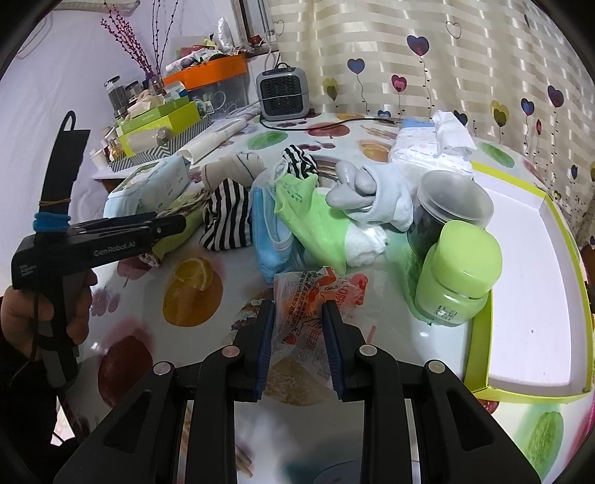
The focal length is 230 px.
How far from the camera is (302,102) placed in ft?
1.49

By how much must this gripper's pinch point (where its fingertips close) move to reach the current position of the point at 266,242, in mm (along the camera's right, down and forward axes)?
(-23, -42, 39)

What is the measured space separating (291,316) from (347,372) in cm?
5.1

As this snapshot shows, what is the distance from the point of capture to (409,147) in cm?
18.9

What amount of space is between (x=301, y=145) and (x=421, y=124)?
0.675ft

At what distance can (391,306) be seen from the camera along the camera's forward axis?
0.520 feet

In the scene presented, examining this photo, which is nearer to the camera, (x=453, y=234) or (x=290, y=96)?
(x=453, y=234)

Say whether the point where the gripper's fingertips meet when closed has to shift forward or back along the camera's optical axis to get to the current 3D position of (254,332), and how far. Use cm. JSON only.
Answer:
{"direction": "back", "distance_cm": 4.0}

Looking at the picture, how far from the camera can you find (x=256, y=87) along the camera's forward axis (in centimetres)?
43.8

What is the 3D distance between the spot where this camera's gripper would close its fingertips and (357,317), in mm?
36

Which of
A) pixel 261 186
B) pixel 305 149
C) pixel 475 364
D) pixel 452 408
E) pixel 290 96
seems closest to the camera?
pixel 452 408

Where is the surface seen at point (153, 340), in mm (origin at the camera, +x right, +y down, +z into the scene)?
(-127, 80, 163)

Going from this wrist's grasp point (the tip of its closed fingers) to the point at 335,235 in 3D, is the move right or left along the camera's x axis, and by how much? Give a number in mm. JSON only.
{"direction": "right", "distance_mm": 31}

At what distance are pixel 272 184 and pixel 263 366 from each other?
0.556 feet

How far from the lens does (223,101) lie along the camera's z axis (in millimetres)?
627

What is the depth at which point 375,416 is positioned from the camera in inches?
1.85

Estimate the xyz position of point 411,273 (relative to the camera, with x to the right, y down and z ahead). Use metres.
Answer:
(0.097, 0.020, 0.173)

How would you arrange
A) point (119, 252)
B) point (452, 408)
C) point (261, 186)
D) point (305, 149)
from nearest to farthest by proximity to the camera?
point (452, 408) → point (119, 252) → point (261, 186) → point (305, 149)

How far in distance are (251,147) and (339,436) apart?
0.44 meters

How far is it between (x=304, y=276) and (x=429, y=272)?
81 millimetres

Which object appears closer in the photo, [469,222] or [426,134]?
[469,222]

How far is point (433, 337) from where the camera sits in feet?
0.44

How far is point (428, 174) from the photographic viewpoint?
16.5cm

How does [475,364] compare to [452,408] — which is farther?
[475,364]

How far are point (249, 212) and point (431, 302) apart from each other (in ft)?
0.57

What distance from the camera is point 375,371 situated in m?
0.06

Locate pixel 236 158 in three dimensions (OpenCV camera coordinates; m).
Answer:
(-0.074, -0.114, 0.265)
